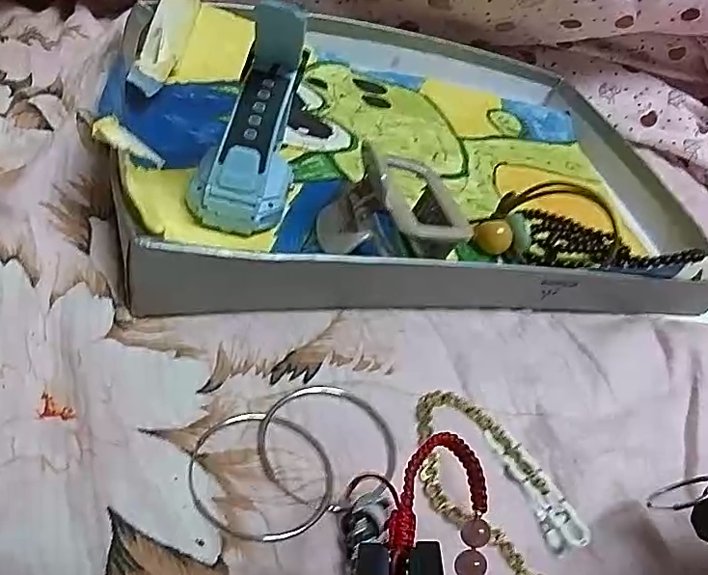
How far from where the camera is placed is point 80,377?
0.176 m

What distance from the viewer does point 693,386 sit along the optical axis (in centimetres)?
28.1

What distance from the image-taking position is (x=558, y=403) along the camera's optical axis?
0.774ft

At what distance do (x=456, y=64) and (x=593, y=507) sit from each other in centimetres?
35.8

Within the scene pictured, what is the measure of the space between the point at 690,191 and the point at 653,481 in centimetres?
37.6

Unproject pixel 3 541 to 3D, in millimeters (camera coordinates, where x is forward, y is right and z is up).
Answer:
(128, -96, -62)

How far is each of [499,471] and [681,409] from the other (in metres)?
0.131

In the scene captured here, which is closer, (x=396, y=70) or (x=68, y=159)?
(x=68, y=159)

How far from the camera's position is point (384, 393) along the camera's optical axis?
210mm

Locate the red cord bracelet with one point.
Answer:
(403, 530)

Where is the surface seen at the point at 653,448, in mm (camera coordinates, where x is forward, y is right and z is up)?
(236, 136, -68)

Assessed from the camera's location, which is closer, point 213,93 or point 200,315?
point 200,315

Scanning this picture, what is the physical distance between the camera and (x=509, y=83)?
0.466m

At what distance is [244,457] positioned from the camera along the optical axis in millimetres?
175

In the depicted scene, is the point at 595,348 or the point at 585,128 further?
the point at 585,128

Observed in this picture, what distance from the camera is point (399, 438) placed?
197mm

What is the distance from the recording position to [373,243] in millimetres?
247

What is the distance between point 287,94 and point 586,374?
0.590ft
